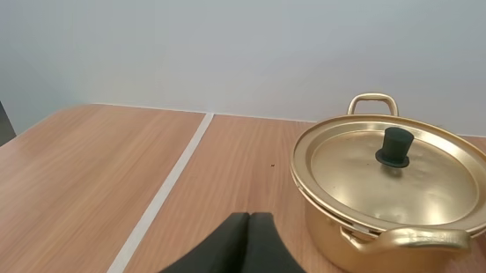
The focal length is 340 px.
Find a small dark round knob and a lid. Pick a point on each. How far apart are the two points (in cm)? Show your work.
Small dark round knob: at (398, 138), depth ~ 26.6 cm
Lid: at (384, 173), depth ~ 26.5 cm
Gap across the image ~ 2.9 cm
Depth gap = 26.6 - 26.5 = 0.1 cm
Straight-line distance = sqrt(gap across the image**2 + depth gap**2) = sqrt(2.9**2 + 0.1**2) = 2.9 cm
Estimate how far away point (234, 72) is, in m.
0.47
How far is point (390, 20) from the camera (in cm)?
42.1
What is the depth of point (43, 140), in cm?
42.2
